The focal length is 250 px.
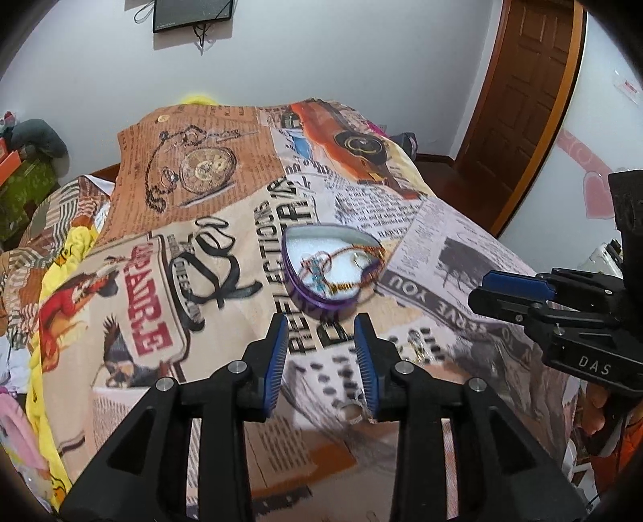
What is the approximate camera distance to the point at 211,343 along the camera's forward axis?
187 mm

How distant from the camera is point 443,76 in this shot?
4.194 ft

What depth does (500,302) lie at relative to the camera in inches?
4.63

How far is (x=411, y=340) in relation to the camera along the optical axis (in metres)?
0.205

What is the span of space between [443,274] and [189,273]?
0.284 m

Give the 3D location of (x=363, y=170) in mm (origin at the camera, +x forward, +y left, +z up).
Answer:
(597, -107, 224)

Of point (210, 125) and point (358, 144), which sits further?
point (358, 144)

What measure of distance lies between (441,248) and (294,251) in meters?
0.190

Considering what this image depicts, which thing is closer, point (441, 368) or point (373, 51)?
point (441, 368)

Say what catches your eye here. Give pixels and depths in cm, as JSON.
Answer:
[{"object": "bedspread", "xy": [224, 336], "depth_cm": 19.0}, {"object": "purple heart tin", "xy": [322, 299], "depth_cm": 19.3}]

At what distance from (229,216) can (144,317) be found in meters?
0.184

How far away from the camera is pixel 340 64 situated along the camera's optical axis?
1.097 metres

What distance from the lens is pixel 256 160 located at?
1.512 feet

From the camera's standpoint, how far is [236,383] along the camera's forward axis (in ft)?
0.227

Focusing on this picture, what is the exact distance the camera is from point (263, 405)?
65 mm

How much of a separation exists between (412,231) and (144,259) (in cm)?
33.8

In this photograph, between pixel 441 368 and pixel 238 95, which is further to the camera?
pixel 238 95

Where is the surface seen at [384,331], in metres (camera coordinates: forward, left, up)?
(0.211, -0.056, -0.066)
